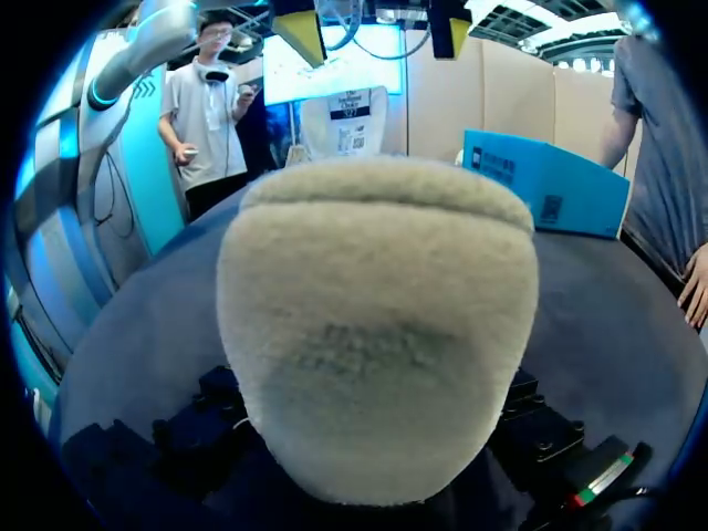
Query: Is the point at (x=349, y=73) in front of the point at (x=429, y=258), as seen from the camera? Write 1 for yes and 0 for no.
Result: 0
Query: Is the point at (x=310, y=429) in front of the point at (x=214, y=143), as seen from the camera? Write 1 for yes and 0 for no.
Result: 1
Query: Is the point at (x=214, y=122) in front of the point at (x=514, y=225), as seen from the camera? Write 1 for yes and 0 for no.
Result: 0
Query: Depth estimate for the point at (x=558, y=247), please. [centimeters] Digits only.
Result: 25.7
